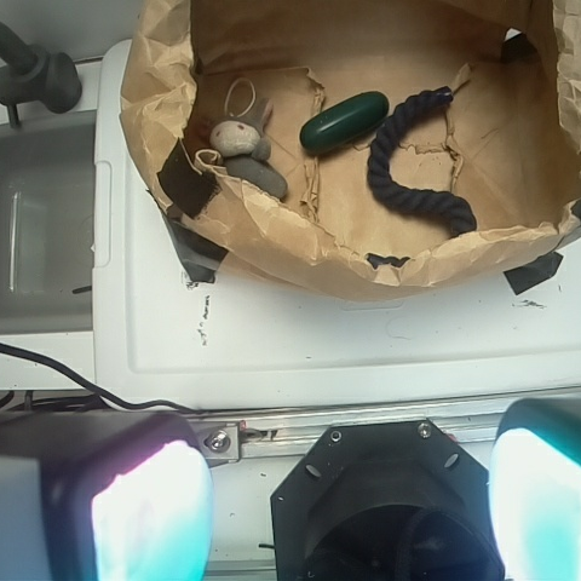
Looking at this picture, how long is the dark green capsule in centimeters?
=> 6.9 cm
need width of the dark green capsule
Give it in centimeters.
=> 2.4 cm
